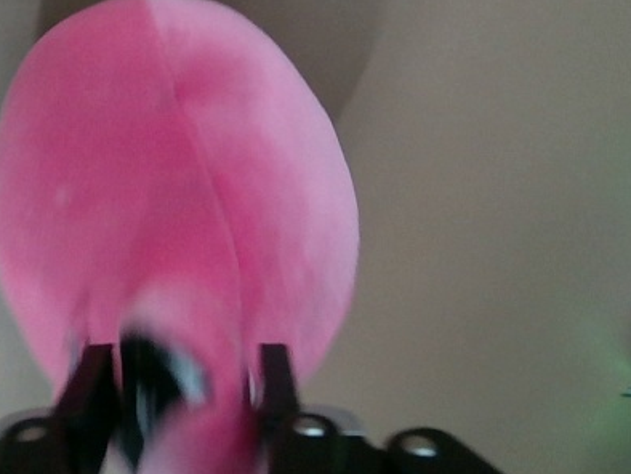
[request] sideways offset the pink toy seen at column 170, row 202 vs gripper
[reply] left by 0.4 centimetres
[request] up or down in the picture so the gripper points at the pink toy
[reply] up
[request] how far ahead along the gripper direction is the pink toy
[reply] 1.2 centimetres
